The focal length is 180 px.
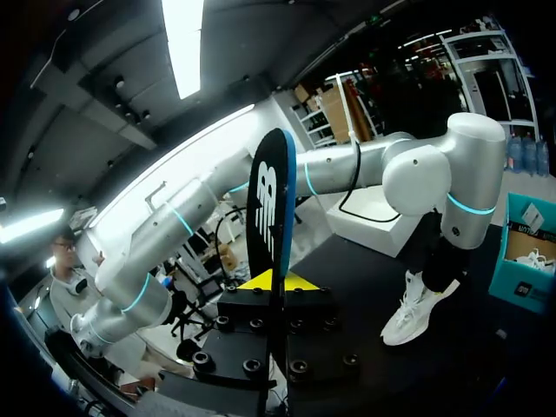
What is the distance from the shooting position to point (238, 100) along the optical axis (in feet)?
14.269

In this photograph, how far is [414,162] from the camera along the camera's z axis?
7.72 inches

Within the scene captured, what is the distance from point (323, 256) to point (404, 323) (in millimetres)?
545

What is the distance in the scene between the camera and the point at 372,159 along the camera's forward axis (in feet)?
0.934

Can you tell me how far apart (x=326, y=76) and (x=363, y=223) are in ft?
15.993

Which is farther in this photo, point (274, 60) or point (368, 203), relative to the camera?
point (274, 60)

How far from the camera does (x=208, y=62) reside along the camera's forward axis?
2.565 m

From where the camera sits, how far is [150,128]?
11.116ft

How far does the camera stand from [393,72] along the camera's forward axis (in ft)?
8.261

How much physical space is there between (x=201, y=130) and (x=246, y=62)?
6.786 ft

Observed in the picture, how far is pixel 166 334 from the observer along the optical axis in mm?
1840

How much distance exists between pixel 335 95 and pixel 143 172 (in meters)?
4.821

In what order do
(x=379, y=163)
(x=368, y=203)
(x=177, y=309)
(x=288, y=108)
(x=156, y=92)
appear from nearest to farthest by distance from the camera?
(x=379, y=163) < (x=368, y=203) < (x=177, y=309) < (x=156, y=92) < (x=288, y=108)

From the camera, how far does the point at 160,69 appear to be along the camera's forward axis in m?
1.865

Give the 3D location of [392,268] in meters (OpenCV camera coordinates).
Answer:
(0.404, 0.226, 0.543)

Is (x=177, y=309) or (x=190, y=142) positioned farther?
(x=190, y=142)

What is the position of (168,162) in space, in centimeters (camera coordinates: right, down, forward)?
(-283.8, -107.4, 398.7)

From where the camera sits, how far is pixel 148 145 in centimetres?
348.5

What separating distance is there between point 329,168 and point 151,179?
4935 millimetres

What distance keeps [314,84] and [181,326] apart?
5845mm

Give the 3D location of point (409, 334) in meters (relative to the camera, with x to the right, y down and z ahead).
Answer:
(0.301, 0.301, 0.263)

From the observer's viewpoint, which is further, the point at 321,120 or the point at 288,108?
the point at 288,108

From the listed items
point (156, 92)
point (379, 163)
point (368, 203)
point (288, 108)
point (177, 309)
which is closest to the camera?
point (379, 163)
